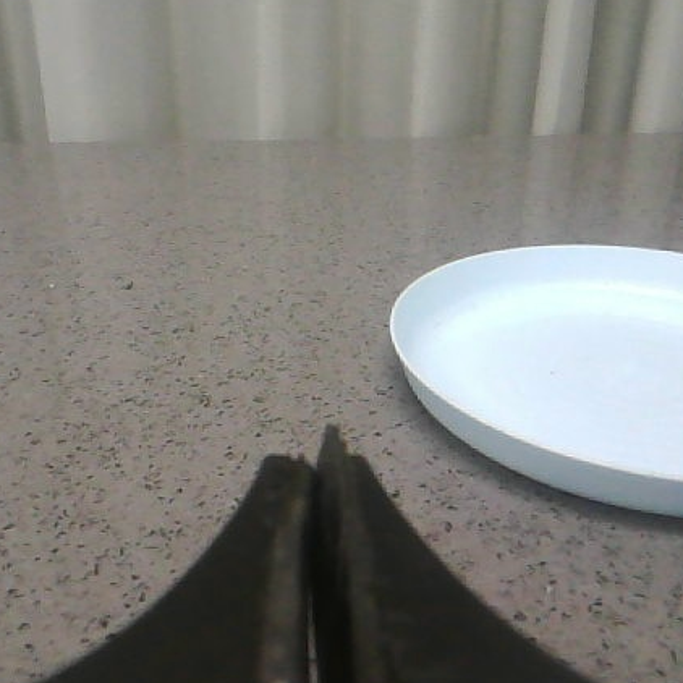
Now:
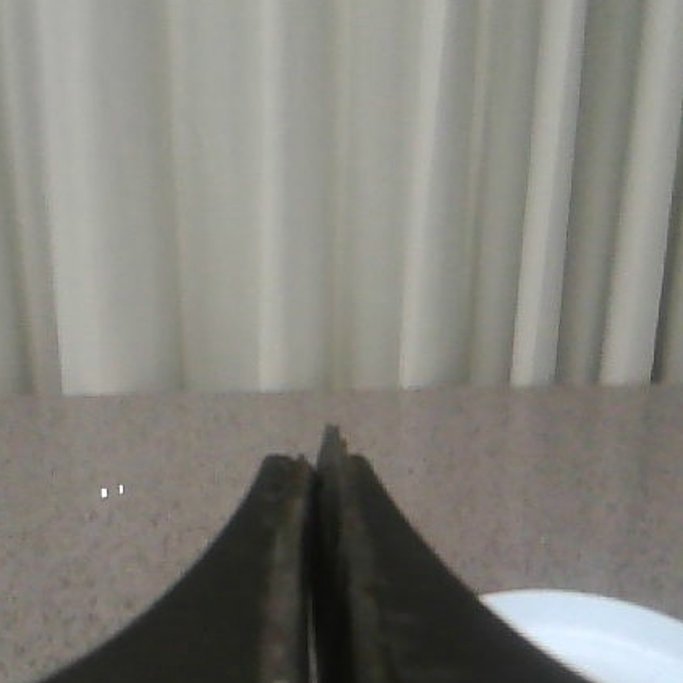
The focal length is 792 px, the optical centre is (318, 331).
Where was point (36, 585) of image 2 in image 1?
[15, 260]
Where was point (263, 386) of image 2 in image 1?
[262, 132]
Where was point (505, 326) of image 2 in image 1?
[530, 65]
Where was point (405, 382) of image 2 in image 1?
[417, 129]
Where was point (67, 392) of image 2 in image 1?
[53, 140]
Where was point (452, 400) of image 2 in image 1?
[469, 143]
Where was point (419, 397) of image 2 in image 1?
[434, 141]
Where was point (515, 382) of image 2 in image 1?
[537, 127]
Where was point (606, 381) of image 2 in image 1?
[637, 126]
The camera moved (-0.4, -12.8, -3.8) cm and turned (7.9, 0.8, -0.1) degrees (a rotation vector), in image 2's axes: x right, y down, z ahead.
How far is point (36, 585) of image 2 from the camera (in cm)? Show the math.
In image 1: (15, 260)
Lens distortion: small
Without the rotation = (15, 260) rotated by (-7.9, -0.8, 0.1) degrees = (3, 369)
Disparity in y = 369 - 585 = -216 px
Pixels from centre = 369 - 331 = 38 px
Depth = (focal length * move down - pixels from centre * move ahead) / disparity = (792 * (-12.8) - 38 * (-3.8)) / (-216) = (-10137.6 - (-144.4)) / (-216) = -9993.2 / (-216) = 46.3 cm
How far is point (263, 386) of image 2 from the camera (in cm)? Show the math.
In image 1: (262, 132)
Lens distortion: small
Without the rotation = (262, 132) rotated by (-7.9, -0.8, 0.1) degrees = (253, 245)
Disparity in y = 245 - 386 = -141 px
Pixels from centre = 245 - 331 = -86 px
Depth = (focal length * move down - pixels from centre * move ahead) / disparity = (792 * (-12.8) - (-86) * (-3.8)) / (-141) = (-10137.6 - 326.8) / (-141) = -10464.4 / (-141) = 74.2 cm
